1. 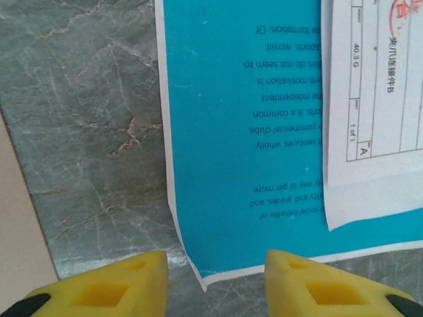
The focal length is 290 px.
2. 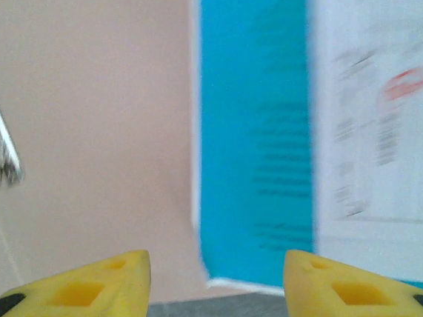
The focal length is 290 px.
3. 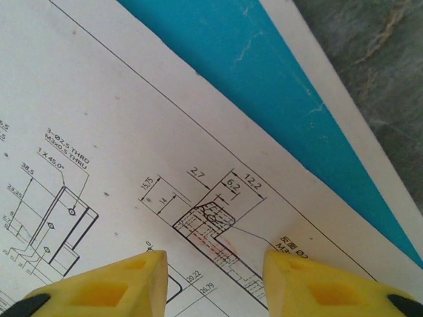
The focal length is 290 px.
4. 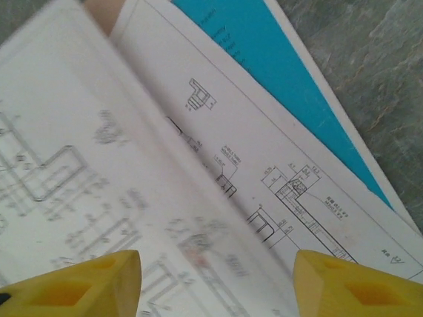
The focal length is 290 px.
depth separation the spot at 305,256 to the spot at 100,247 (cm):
13.0
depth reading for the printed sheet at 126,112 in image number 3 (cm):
8.4
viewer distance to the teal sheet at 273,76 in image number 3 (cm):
6.6
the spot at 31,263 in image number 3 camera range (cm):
13.9
